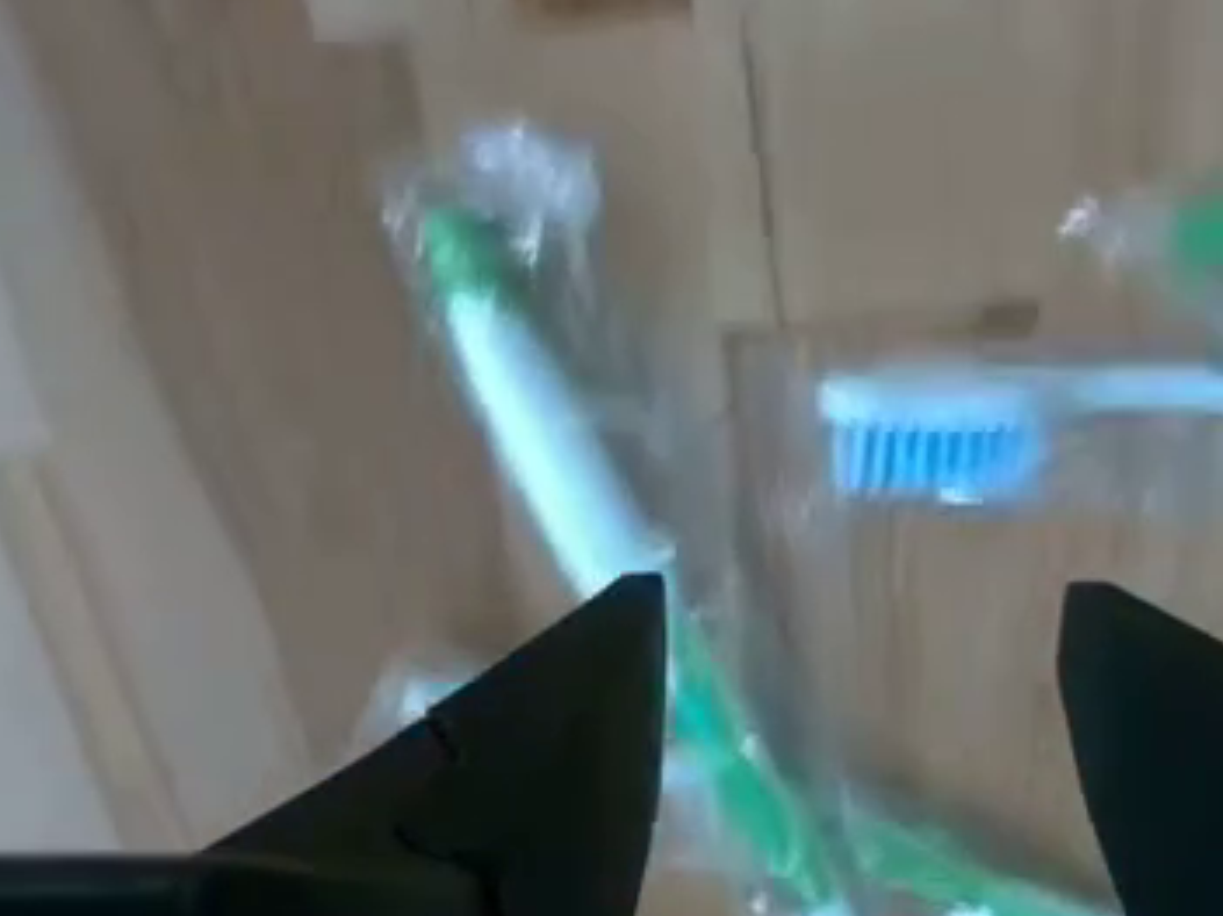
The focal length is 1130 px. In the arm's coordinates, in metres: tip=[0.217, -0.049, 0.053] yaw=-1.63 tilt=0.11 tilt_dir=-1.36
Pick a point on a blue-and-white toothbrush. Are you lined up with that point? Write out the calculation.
Blue-and-white toothbrush: at (942, 426)
Where the gripper would land: (802, 477)
Error right in the image ~ 0.020 m
Error up in the image ~ 0.006 m
Image right, in the arm's axes = (cos(yaw), sin(yaw)) = (cos(-1.63), sin(-1.63)) = (-0.059, -0.998)
Image up, in the arm's axes = (-sin(yaw), cos(yaw)) = (0.998, -0.059)
Move = error right * image right + error up * image up = 0.020 * (-0.059, -0.998) + 0.006 * (0.998, -0.059) = (0.005, -0.020) m
New position = tip + move = (0.217, -0.049) + (0.005, -0.020) = (0.222, -0.069) m
Distance to move = sqrt(0.005**2 + (-0.020)**2) = 0.021 m
Lined up (within 0.02 m)? 0.021 >= 0.02, so no
